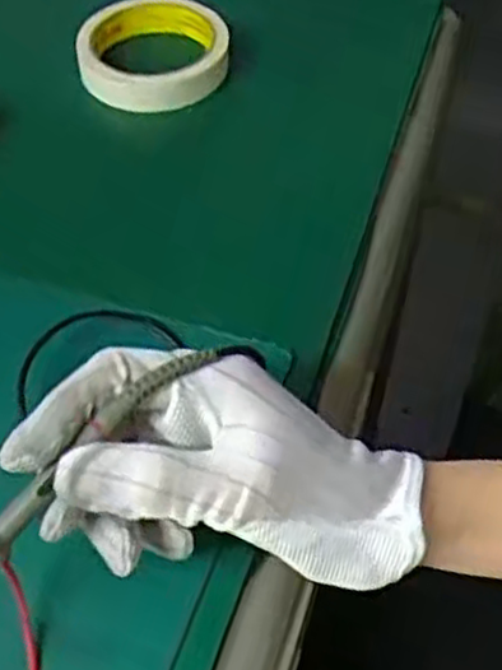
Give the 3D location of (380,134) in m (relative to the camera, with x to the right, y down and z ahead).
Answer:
(0.117, -0.182, 0.809)

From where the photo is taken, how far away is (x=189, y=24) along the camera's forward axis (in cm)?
58.5

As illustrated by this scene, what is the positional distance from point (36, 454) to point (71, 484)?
15 millimetres

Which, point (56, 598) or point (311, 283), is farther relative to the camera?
point (311, 283)

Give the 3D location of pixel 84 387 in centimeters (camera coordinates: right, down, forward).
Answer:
(-5.6, 1.8, 29.4)

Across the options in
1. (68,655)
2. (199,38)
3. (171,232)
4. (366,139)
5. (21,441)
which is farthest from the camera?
(171,232)

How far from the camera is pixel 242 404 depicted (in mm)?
306

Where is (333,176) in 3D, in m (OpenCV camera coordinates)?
(0.080, -0.155, 0.870)

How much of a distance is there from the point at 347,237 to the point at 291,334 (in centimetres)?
14.6

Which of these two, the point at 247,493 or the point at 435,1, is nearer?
the point at 247,493

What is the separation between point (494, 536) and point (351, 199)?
58.2 centimetres

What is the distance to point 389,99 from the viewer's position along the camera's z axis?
2.527ft

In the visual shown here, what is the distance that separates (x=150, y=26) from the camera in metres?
0.591

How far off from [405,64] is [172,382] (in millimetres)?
511

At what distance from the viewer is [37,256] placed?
56.8 cm

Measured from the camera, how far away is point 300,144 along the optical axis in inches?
33.22

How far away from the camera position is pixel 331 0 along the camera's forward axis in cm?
68.1

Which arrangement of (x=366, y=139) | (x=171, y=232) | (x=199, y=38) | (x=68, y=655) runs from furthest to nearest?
(x=171, y=232) > (x=366, y=139) > (x=199, y=38) > (x=68, y=655)

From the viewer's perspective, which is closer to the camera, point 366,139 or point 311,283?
point 366,139

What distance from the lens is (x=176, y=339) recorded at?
0.432 meters

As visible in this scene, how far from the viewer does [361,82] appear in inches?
29.99

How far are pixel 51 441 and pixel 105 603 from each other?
0.281 ft

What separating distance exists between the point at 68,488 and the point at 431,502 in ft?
0.461
